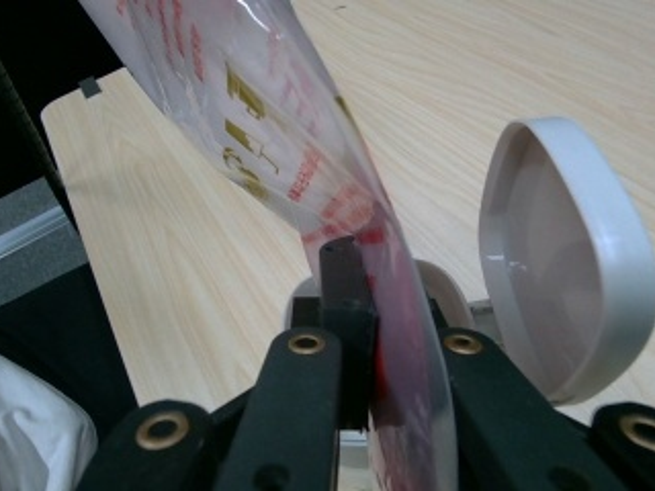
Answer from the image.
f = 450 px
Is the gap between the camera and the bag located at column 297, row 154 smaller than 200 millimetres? yep
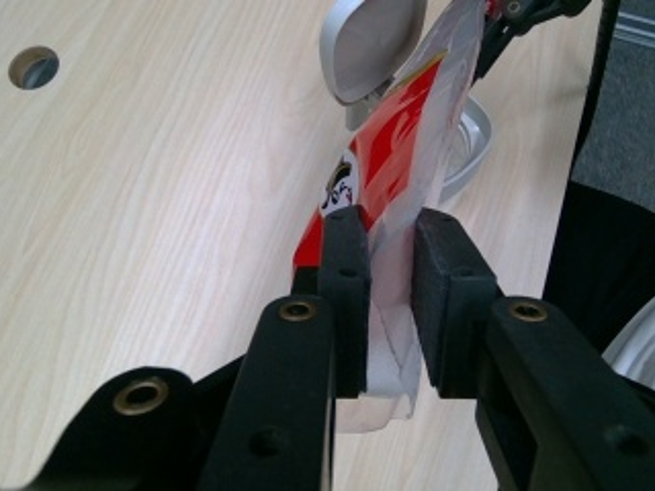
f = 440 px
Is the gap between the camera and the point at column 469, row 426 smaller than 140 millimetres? nope
